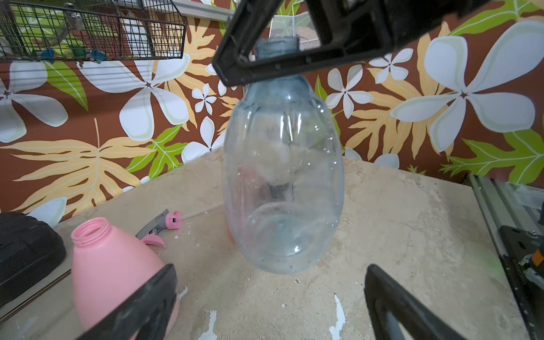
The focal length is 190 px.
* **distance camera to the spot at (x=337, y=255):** 0.310 meters.
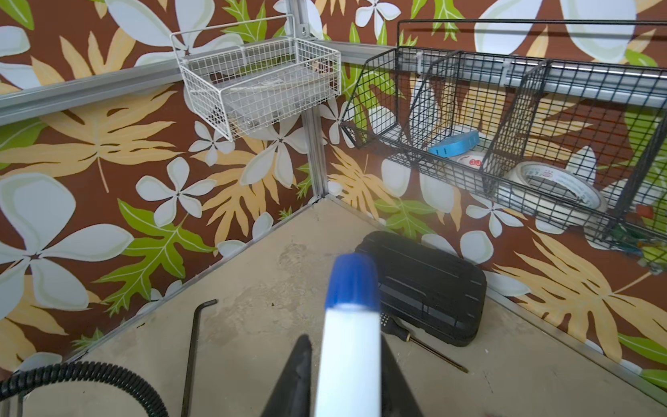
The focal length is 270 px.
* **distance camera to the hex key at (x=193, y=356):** 0.506 meters.
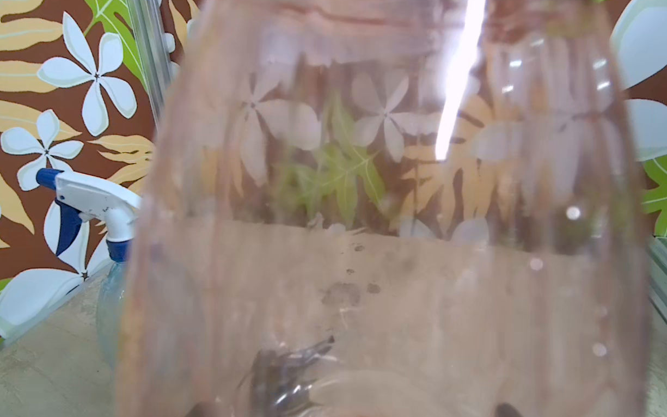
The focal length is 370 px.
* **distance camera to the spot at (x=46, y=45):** 0.479 meters.
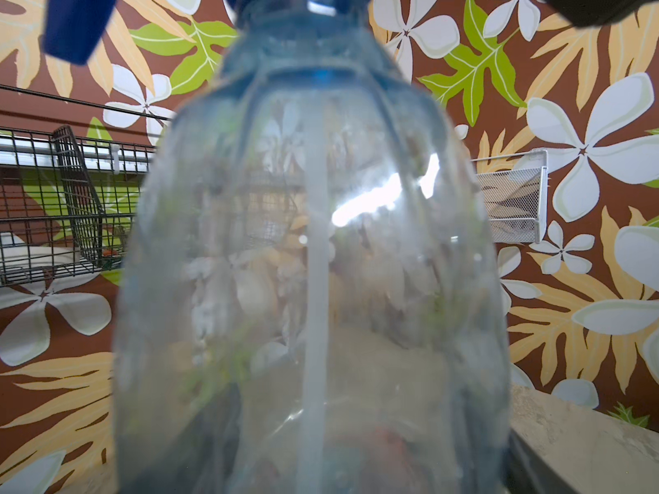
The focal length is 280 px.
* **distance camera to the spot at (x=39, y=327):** 0.360 meters.
